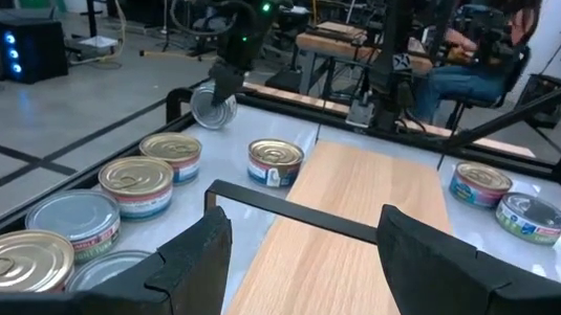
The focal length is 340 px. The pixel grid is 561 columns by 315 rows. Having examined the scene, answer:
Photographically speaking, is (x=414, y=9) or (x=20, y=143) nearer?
(x=414, y=9)

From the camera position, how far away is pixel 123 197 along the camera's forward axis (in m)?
0.396

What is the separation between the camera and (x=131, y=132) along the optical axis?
9.157ft

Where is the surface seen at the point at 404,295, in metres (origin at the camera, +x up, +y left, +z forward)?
(-0.036, -0.032, 0.087)

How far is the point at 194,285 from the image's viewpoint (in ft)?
0.229

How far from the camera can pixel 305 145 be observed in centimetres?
70.0

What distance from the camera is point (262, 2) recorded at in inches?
20.74

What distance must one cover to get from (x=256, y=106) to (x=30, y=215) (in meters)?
0.587

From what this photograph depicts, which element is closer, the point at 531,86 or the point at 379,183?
the point at 379,183

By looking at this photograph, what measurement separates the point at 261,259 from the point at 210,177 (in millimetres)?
241

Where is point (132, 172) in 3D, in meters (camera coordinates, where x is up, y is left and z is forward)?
(-0.019, 0.191, 0.432)

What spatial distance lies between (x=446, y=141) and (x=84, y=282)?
745mm

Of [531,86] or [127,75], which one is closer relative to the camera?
[127,75]

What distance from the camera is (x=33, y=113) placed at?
2837 mm

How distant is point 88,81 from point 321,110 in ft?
12.172

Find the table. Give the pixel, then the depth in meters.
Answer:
[358,46], 2.158 meters

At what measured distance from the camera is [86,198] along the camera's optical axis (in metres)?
0.381

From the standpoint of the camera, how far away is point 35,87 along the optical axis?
3.361 metres
